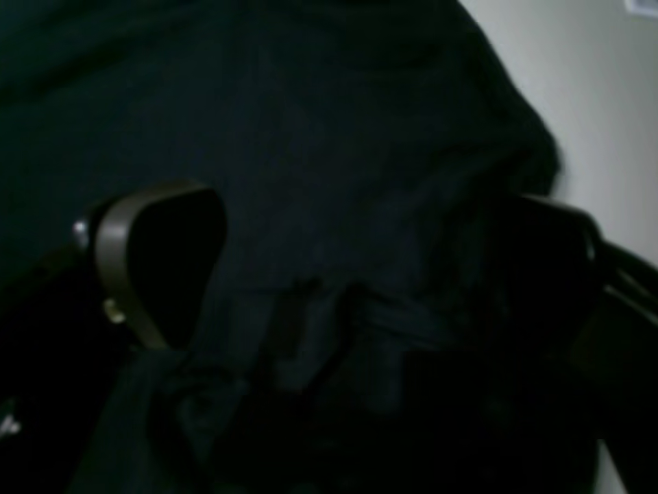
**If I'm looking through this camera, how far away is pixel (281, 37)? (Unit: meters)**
0.279m.

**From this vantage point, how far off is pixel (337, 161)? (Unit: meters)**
0.249m.

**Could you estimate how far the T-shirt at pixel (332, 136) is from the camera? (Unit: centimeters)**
25.5cm.

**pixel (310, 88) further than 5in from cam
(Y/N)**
Y.

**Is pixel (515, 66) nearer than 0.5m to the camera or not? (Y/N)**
Y.

